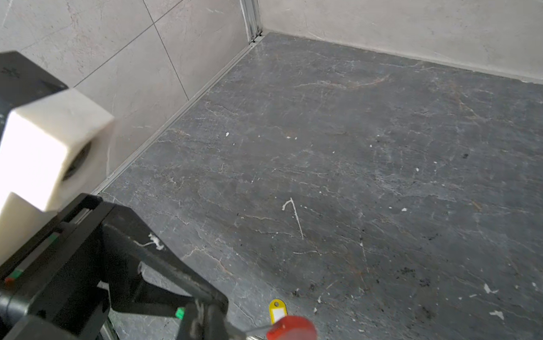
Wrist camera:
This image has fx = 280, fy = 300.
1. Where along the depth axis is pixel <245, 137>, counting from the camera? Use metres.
About 0.582 m.
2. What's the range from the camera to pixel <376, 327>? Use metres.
It's about 0.378 m away.
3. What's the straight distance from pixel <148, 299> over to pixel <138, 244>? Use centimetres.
The distance is about 4.4 cm.
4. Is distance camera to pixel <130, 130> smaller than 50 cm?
No
